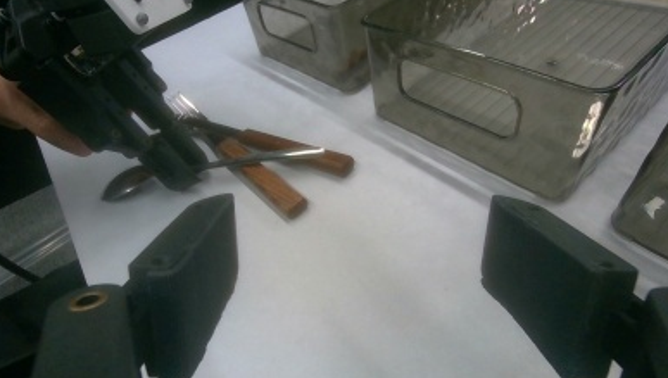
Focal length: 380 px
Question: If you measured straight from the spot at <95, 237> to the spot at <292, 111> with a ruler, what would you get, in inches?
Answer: approx. 7.1 inches

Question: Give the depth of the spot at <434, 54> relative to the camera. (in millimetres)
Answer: approx. 215 millimetres

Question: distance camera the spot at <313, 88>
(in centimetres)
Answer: approx. 34.5 centimetres

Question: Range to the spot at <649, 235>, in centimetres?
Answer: approx. 18.1 centimetres

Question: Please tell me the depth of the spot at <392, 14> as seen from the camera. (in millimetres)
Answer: approx. 264 millimetres

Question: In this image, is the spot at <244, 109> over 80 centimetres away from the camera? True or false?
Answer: false

